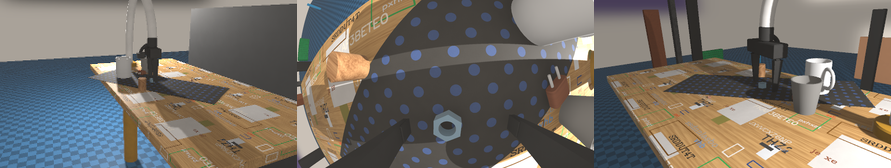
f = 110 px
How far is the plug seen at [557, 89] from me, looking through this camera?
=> Looks like 7.6 cm.
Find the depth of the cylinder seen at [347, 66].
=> Around 7.4 cm.
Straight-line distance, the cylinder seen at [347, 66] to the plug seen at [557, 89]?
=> Estimated: 22.3 cm.
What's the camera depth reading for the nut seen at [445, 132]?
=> The nut seen at [445, 132] sits about 10.3 cm away.
